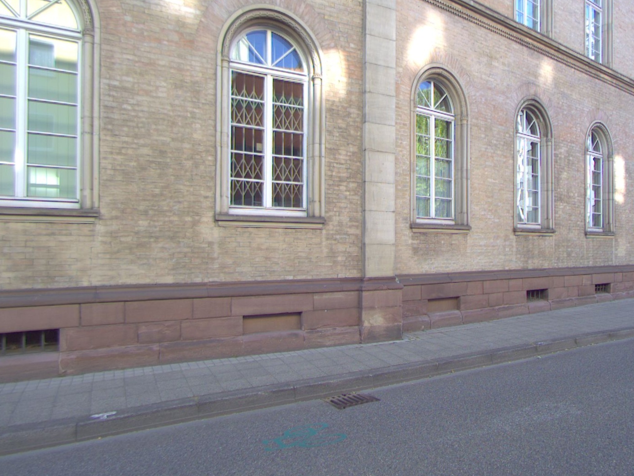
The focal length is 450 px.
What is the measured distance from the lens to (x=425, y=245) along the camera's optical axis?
7931mm

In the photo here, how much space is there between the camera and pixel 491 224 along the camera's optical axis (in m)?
8.98

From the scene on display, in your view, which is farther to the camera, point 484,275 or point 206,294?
point 484,275

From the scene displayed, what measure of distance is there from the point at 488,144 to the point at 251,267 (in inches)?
218

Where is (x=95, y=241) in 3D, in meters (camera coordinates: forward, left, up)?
(5.61, 2.56, -0.04)

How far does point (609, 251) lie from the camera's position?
11578 mm

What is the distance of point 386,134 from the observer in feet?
23.1

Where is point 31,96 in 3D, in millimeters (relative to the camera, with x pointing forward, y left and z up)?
(5589, 3249, 1566)

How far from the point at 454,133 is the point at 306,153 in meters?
3.44

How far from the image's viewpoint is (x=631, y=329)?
7.83 m

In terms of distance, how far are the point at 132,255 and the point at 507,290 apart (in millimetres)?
7030

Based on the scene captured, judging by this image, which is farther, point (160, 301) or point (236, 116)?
point (236, 116)

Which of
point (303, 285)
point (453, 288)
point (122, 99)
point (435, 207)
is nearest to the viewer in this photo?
point (122, 99)

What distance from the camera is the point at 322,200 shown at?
6.70m

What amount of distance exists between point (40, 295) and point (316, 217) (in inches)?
134

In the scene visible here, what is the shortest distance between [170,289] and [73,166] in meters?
1.79

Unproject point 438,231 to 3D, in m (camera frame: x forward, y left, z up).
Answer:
(8.13, -2.25, 0.12)

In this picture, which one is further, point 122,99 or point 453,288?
point 453,288

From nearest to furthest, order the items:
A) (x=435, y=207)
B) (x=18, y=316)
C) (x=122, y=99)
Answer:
(x=18, y=316), (x=122, y=99), (x=435, y=207)

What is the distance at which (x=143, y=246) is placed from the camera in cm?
583

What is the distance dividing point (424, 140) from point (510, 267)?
10.8 feet

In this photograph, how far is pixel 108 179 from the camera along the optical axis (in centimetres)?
571

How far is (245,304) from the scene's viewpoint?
6.19 m
